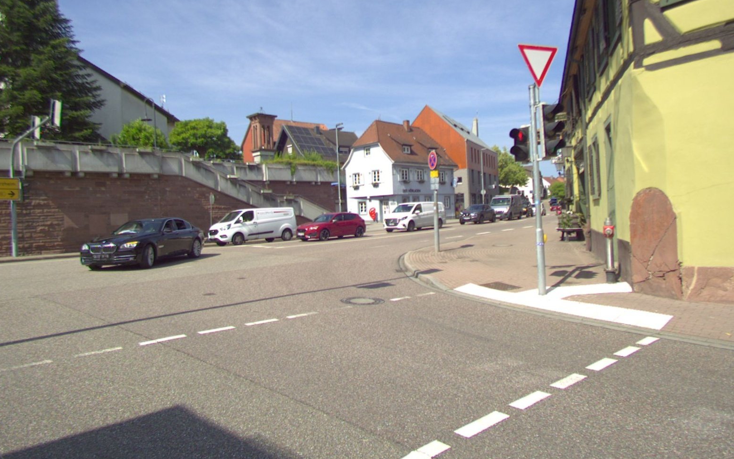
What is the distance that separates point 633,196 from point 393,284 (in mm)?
4944

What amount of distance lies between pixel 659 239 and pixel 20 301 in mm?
11245

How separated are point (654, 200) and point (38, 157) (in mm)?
25010

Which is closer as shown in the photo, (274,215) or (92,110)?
(274,215)

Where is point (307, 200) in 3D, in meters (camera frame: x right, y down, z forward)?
(-4.87, -2.30, 38.25)

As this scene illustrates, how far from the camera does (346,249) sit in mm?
20115

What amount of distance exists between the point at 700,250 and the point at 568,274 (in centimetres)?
341

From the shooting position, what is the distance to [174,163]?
27362 millimetres

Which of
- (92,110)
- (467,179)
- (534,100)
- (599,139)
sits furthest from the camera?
(467,179)

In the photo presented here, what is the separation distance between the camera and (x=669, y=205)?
7.35 metres

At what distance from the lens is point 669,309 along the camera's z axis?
22.9 feet

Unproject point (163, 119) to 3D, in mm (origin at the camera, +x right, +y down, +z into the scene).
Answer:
(-19372, -10218, 44054)

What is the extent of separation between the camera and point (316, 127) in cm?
7025

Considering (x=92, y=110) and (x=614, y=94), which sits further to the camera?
(x=92, y=110)

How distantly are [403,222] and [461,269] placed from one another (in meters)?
18.0

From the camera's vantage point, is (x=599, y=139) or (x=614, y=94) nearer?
(x=614, y=94)

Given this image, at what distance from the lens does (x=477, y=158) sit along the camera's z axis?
210 feet

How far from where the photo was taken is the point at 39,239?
871 inches

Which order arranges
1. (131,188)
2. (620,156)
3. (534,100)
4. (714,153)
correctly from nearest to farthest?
(714,153) < (534,100) < (620,156) < (131,188)

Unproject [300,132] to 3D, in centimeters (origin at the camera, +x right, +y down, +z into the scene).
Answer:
(-818, -1152, 5700)

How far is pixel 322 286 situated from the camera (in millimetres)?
10394

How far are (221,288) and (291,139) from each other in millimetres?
46677

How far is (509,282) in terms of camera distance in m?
9.99
